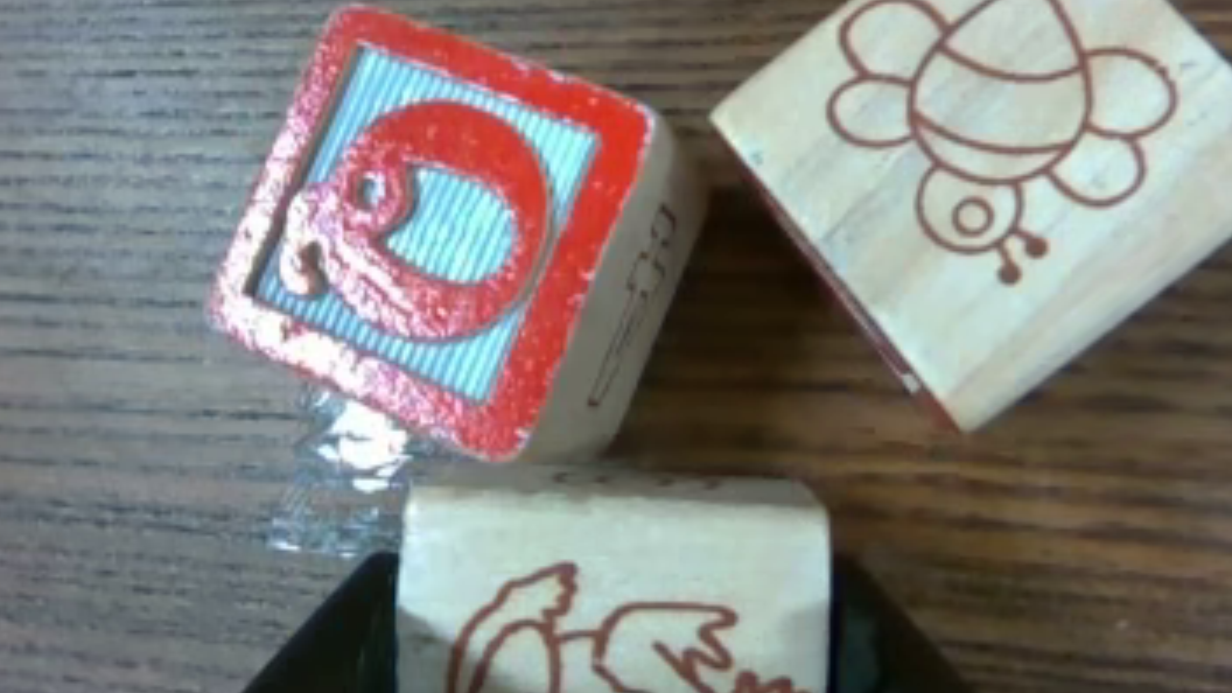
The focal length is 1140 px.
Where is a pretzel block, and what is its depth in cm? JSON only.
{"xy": [477, 197], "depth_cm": 8.9}
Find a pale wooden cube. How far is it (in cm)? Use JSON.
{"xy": [1009, 145], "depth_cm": 8.0}
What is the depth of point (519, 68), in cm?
8.9
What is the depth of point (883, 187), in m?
0.081
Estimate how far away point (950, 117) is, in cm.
8.1
